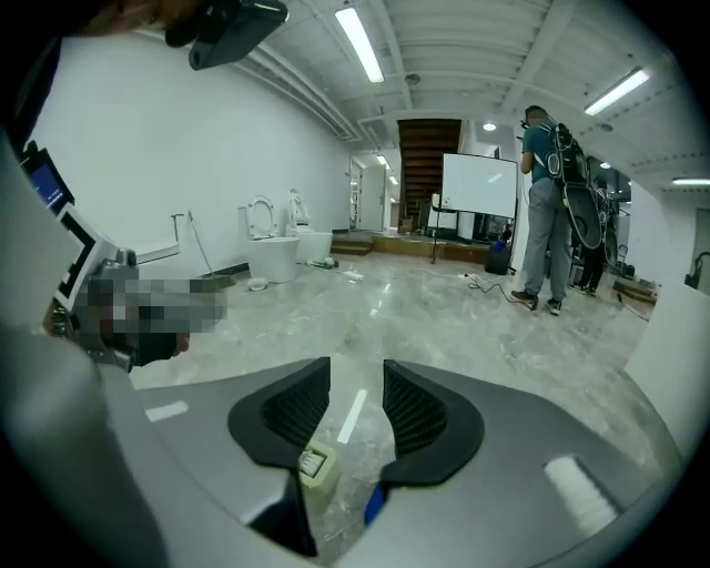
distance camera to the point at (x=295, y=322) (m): 0.85
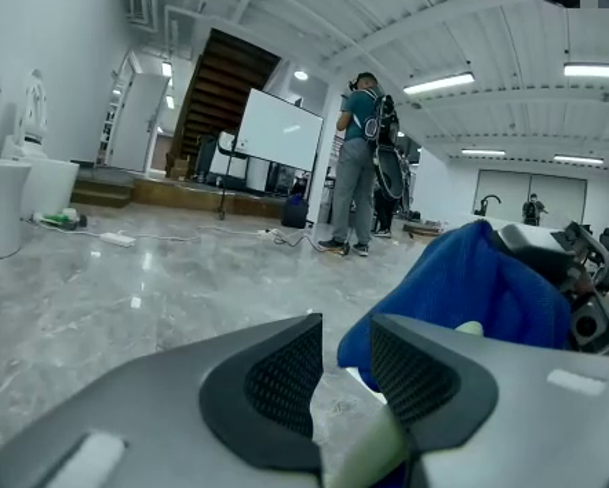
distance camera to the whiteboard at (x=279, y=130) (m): 2.59
